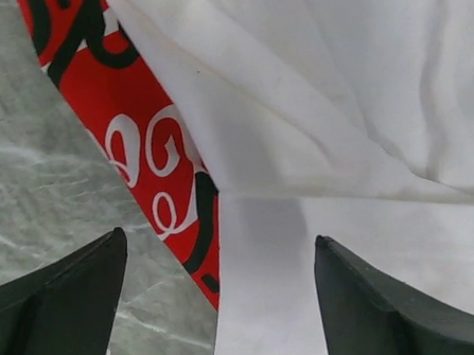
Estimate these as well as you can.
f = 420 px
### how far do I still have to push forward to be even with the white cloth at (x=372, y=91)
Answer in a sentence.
Moving straight along its axis, the tool tip reaches the level of the white cloth at (x=372, y=91) after 0.081 m.

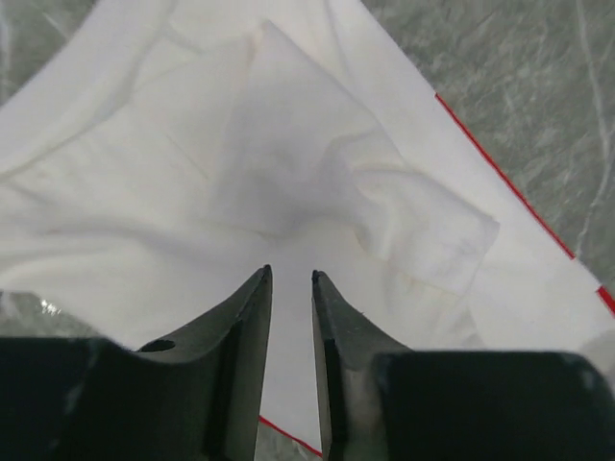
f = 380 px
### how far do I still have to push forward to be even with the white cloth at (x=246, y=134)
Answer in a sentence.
Moving straight along its axis, the tool tip reaches the level of the white cloth at (x=246, y=134) after 0.090 m.

